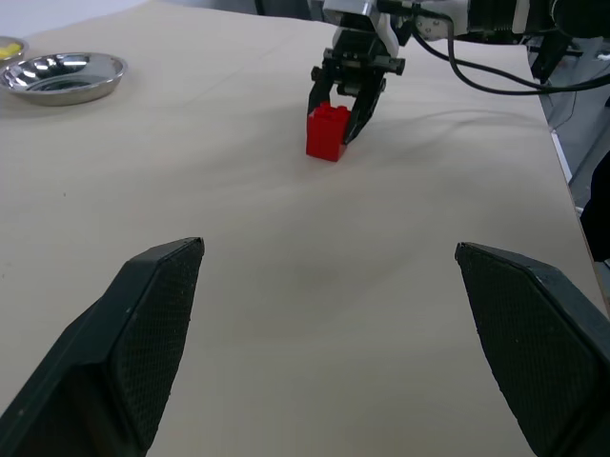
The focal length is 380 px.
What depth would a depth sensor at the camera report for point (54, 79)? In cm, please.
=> 47.0 centimetres
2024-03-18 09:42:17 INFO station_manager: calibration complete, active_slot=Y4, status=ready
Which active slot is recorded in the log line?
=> The active slot recorded in the log line is Y4.
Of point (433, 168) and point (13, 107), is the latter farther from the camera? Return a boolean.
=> true
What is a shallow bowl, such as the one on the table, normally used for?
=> A shallow bowl is normally used for holding or serving food or other small items.
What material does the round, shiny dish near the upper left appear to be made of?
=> The dish appears to be made of polished metal.
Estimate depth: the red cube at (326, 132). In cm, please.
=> 33.6 centimetres
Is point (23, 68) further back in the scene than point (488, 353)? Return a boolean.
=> true
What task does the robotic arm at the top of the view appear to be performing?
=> The robotic arm appears to be grasping or placing a small red block on the table.
